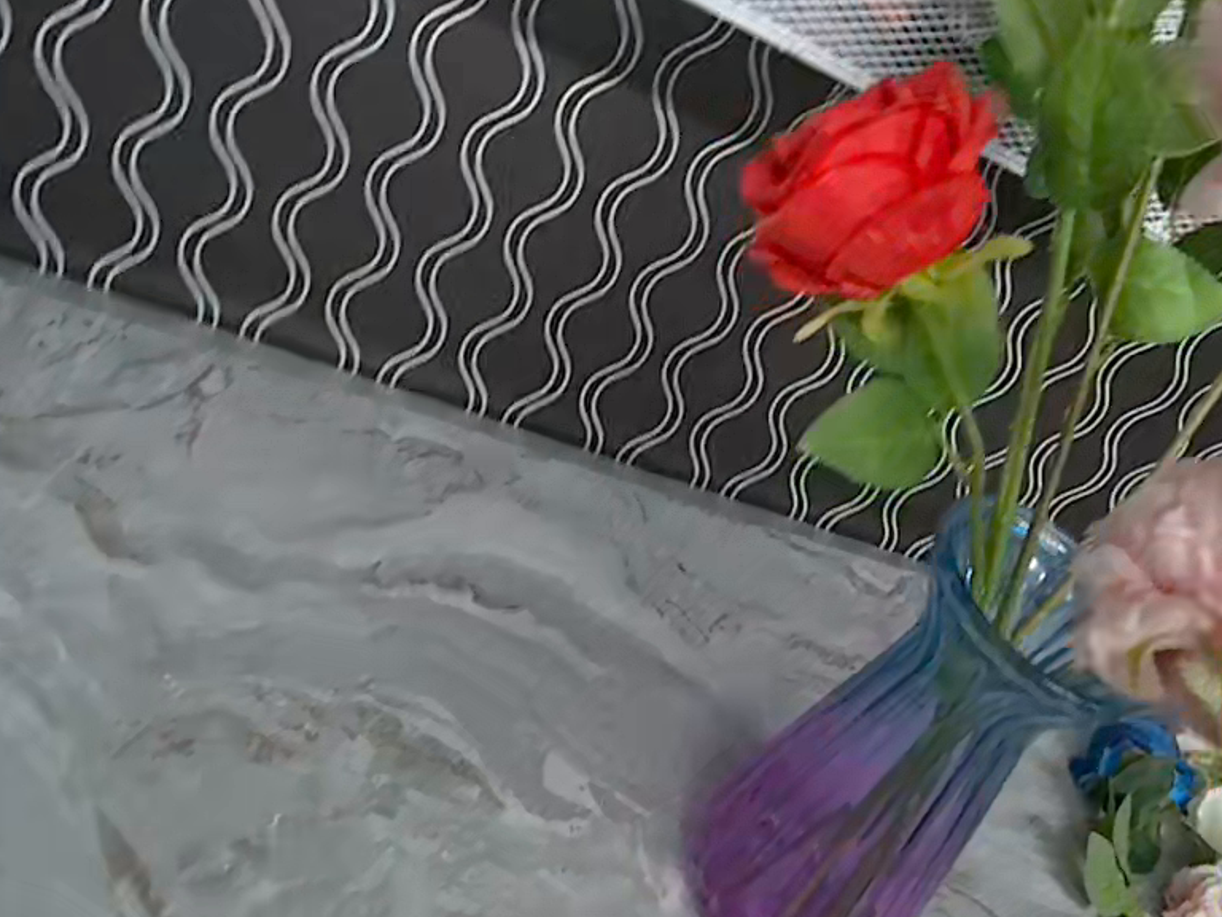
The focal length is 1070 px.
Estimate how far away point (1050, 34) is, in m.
0.373
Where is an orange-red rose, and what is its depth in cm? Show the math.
Position in the image: (869, 193)
Endpoints: (756, 259), (994, 118)
Span in pixels = sqrt((994 - 756)**2 + (259 - 118)**2) = 277 px
Actual span ~ 8.0 cm
Distance = focal length * actual span / span in pixels = 1070 * 8.0 / 277 = 30.9 cm
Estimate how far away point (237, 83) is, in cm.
57.2
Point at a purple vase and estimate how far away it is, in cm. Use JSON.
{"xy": [826, 836], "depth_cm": 45.6}
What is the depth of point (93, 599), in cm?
46.4
